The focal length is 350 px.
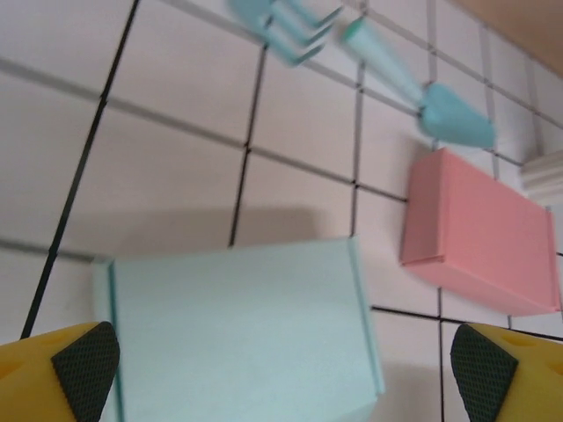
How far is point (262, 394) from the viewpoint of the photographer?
18.0cm

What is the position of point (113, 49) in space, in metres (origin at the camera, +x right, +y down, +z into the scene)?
(-0.111, -0.110, 0.231)

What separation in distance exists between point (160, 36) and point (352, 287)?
0.724 ft

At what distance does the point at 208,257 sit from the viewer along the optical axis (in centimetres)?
18.6

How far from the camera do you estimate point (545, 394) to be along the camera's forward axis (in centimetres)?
6.3

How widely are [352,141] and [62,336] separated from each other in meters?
0.272

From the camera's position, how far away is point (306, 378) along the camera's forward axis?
7.60 inches

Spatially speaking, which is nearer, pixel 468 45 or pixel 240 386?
pixel 240 386

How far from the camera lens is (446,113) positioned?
14.42 inches

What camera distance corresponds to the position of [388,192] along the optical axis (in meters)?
0.313

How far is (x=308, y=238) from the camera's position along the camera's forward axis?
10.40 inches

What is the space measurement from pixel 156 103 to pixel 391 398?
0.906 feet

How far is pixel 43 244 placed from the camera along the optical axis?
18.8 cm

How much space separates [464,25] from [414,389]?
0.440 metres

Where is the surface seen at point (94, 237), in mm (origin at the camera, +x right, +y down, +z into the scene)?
(-107, 14, 200)

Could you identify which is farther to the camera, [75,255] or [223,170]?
[223,170]

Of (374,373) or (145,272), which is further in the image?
(374,373)
